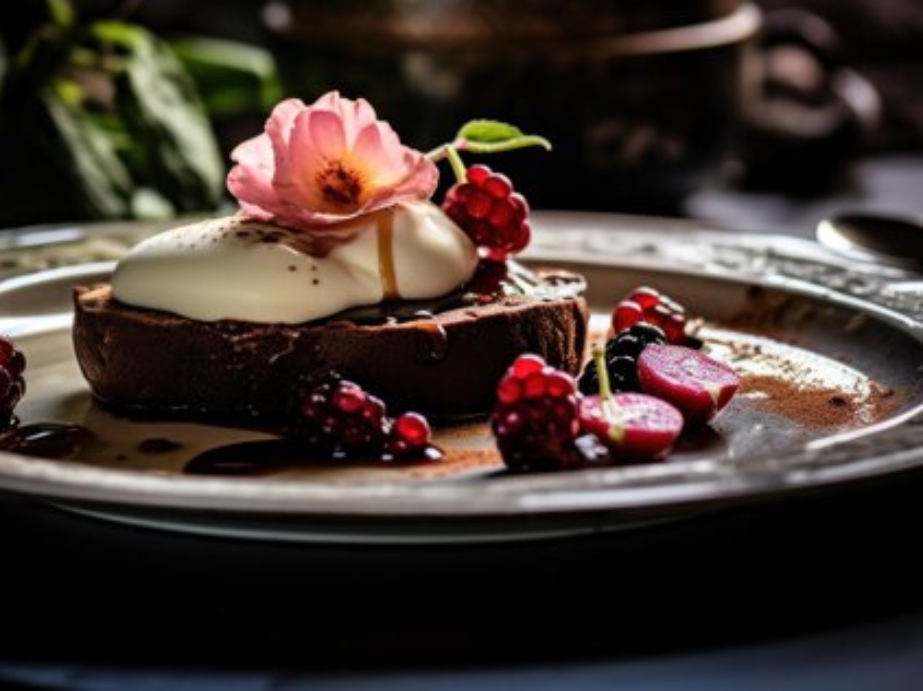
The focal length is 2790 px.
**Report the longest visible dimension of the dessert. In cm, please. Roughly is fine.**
approximately 10 cm

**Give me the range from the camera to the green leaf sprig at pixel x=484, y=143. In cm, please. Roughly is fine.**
approximately 55 cm

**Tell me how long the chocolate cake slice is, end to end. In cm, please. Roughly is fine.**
approximately 10 cm

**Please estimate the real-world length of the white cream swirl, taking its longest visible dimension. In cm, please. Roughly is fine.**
approximately 7 cm

